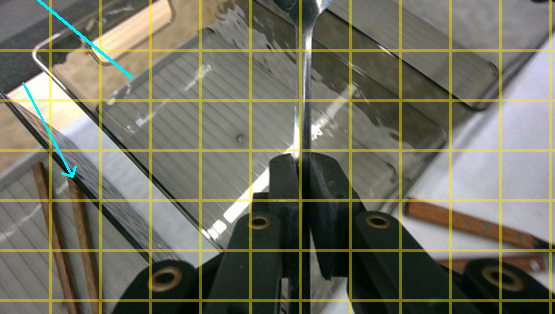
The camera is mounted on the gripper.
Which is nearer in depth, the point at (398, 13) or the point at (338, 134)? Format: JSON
{"answer": "point at (338, 134)"}

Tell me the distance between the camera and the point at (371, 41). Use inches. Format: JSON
{"answer_in": 8.4}

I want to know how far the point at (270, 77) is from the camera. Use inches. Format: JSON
{"answer_in": 11.5}

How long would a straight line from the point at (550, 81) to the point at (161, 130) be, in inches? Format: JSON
{"answer_in": 15.9}

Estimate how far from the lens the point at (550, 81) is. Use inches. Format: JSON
{"answer_in": 11.8}

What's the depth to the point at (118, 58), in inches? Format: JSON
{"answer_in": 10.3}

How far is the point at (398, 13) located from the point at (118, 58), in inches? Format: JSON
{"answer_in": 12.3}

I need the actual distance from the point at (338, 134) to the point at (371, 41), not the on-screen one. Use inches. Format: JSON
{"answer_in": 3.4}

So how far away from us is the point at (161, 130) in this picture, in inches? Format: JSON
{"answer_in": 10.5}

